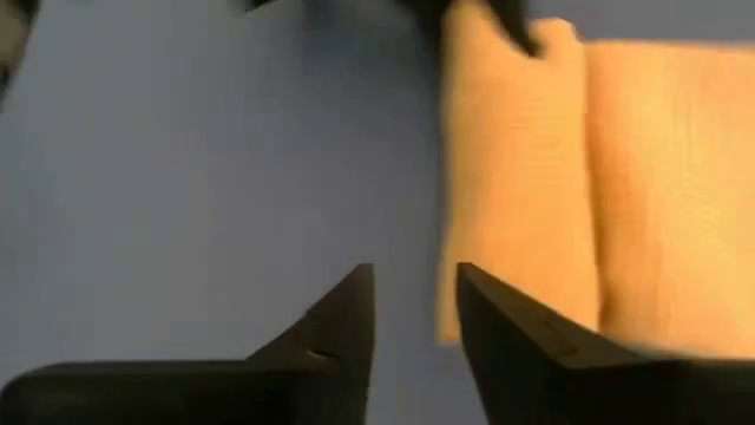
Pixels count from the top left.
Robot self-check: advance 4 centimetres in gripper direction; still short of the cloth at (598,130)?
Yes

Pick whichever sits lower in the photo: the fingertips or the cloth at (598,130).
The fingertips

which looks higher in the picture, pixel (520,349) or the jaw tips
The jaw tips

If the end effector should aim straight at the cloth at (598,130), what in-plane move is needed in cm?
Right: 7.9 centimetres / up: 3.4 centimetres

